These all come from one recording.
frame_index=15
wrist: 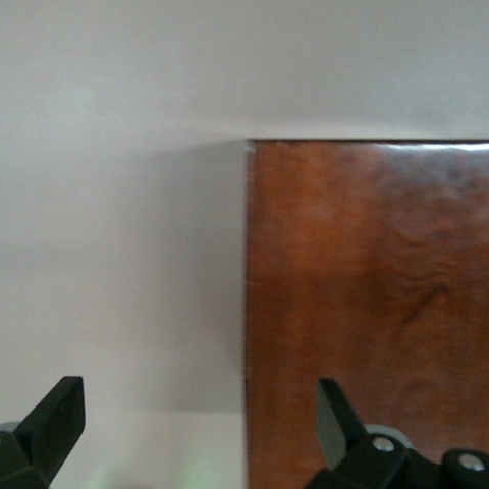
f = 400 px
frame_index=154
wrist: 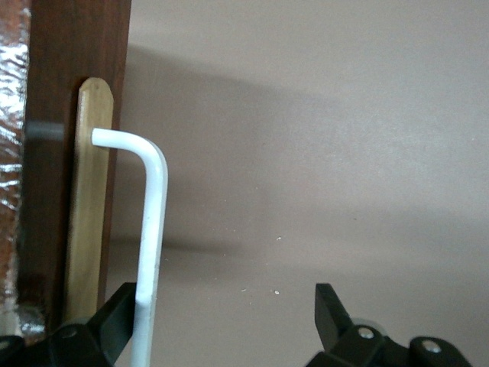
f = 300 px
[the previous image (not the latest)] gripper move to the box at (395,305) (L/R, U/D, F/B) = right by 15.1 cm, up by 0.1 cm and forward by 16.1 cm
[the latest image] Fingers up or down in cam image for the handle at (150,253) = up
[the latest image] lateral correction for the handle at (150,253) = left
